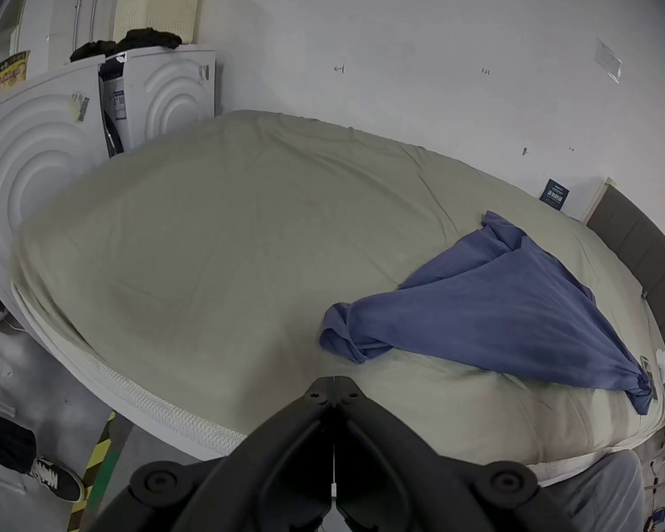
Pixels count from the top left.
depth at the point at (234, 221)	364mm
the point at (383, 419) depth estimate	72mm
Distance (the point at (383, 419), the point at (481, 130))	1310mm
measured distance the point at (234, 221) to the point at (362, 167)	381mm
estimated depth of the point at (342, 260)	341mm
depth of the point at (325, 227)	390mm
the point at (301, 149) depth from viewpoint	636mm
